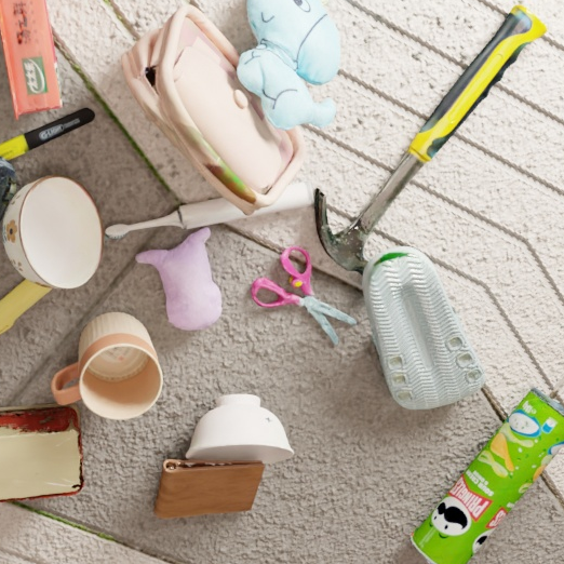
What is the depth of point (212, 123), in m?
0.859
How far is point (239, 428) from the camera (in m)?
1.060
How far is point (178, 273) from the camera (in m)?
1.033
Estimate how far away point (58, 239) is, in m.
0.963
